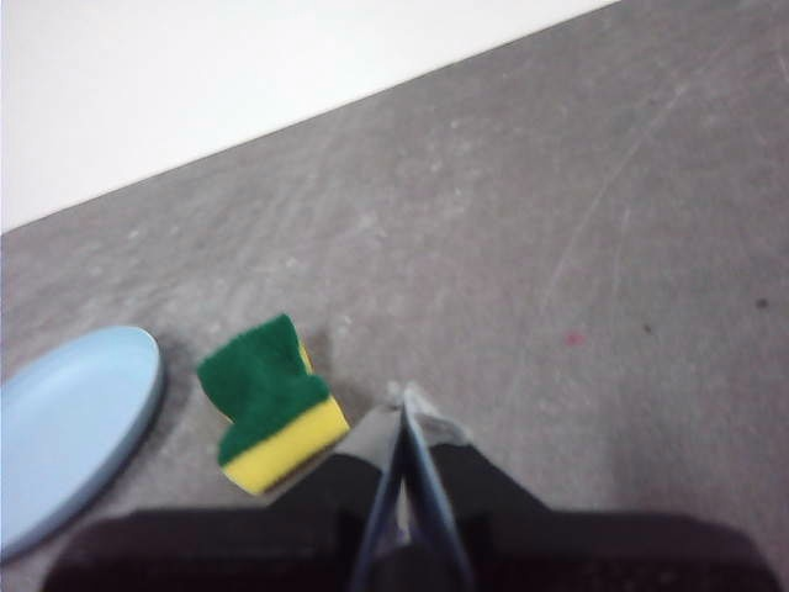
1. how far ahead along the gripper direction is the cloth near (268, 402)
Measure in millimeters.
147 mm
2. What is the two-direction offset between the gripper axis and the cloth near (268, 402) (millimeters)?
left: 74 mm, down: 93 mm
